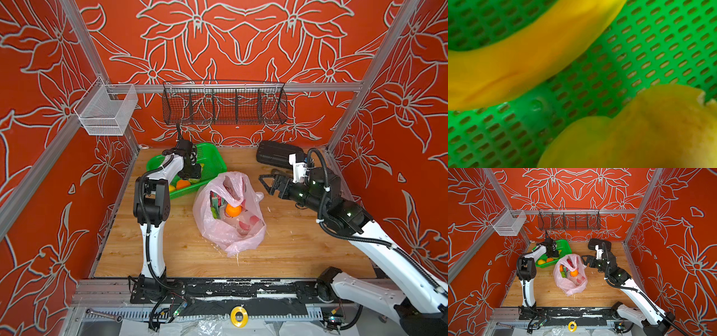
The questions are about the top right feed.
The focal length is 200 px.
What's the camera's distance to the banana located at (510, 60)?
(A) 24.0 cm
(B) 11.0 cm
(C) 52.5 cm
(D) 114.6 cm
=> B
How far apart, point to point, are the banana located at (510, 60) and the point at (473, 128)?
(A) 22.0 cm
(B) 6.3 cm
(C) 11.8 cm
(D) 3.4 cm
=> B
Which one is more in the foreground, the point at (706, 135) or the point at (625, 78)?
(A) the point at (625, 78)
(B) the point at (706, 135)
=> B
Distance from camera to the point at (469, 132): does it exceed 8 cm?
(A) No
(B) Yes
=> B
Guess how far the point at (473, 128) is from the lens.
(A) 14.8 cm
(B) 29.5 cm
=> A
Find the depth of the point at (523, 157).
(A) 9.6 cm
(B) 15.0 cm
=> B
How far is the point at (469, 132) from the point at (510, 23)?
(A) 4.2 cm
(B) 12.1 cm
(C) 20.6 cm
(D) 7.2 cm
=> D
